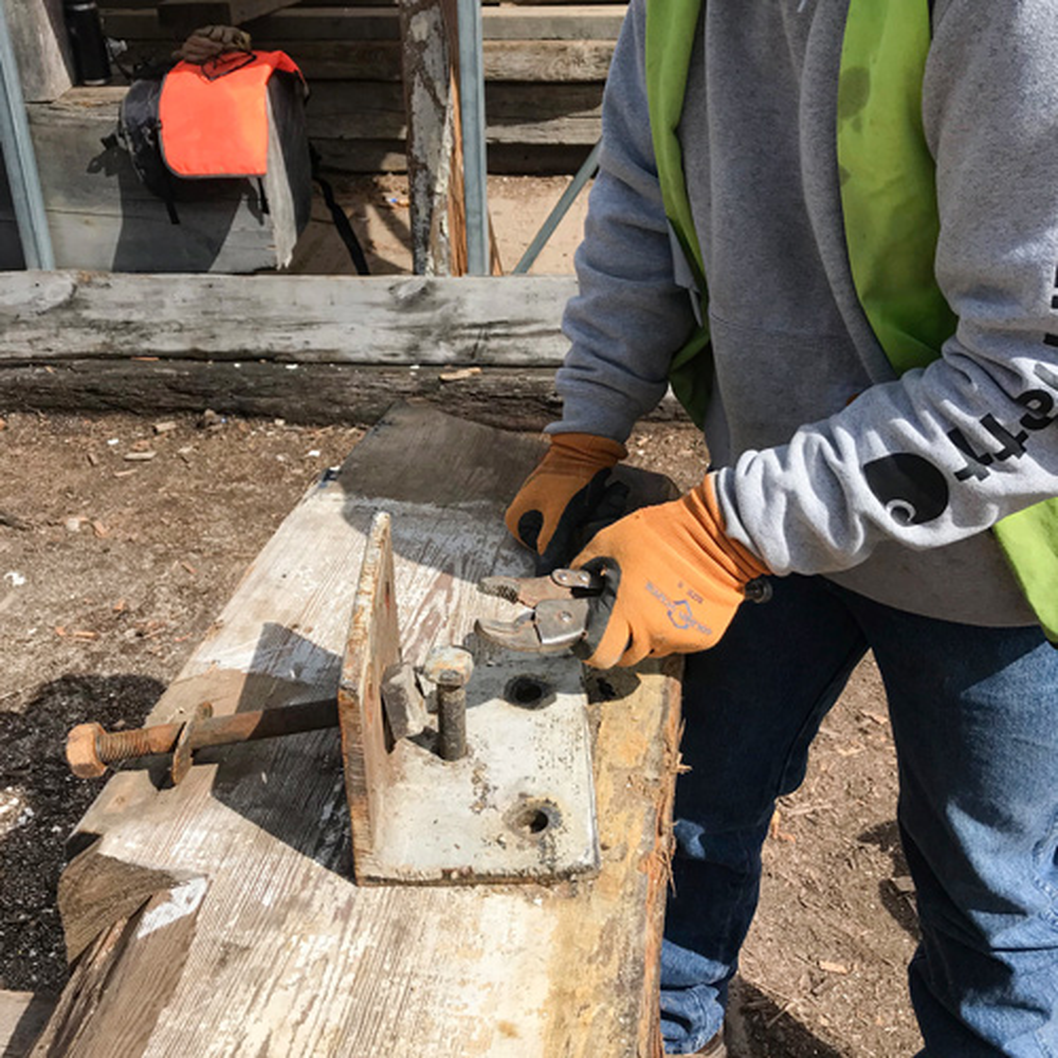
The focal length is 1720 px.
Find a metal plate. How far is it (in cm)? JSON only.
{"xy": [479, 790], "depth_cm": 114.0}
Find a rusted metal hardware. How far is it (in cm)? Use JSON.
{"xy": [191, 735], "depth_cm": 115.6}
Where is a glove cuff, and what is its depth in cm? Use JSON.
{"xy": [720, 536], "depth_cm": 119.3}
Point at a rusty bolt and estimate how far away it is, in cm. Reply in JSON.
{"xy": [449, 697], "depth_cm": 111.9}
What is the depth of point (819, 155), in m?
1.129
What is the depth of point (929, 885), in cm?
137.2
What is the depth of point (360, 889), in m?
1.089
